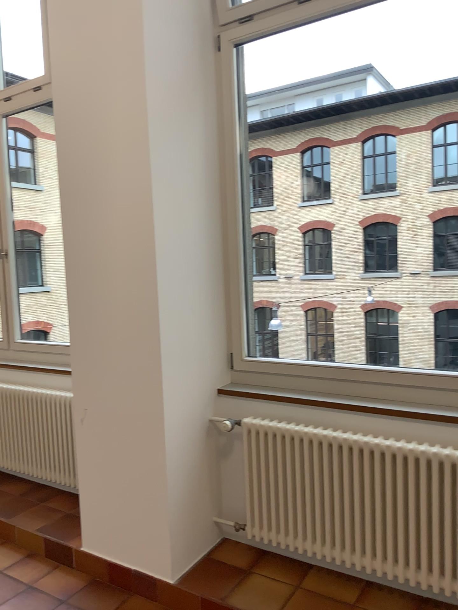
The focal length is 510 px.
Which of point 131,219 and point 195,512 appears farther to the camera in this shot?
point 195,512

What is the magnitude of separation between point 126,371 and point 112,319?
0.86 ft

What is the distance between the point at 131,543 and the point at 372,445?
4.24 ft

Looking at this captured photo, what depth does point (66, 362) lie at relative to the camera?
3570 millimetres

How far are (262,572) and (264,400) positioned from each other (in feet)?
2.61

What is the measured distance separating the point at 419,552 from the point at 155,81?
7.48 feet

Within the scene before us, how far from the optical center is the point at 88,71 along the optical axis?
240 centimetres

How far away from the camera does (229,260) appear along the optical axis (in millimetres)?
2619

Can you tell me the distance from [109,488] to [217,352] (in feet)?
2.87

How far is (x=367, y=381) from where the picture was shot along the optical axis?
92.0 inches

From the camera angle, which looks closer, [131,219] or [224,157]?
[131,219]

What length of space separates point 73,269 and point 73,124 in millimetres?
722

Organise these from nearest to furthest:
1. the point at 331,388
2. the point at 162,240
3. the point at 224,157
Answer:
the point at 162,240
the point at 331,388
the point at 224,157

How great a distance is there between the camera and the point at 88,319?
8.30ft

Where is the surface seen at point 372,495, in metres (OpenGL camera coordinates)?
(0.62, -0.85, -2.17)

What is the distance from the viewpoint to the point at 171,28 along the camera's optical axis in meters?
2.30

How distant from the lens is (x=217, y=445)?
2611 mm

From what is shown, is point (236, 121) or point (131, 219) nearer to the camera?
point (131, 219)

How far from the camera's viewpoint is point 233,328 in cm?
268

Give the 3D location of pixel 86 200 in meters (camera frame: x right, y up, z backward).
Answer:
(-0.70, 0.48, -2.48)

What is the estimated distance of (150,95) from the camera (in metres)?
2.21

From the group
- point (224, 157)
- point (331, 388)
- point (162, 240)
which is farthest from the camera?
point (224, 157)

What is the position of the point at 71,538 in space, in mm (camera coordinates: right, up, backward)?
(-859, -1320, -2781)
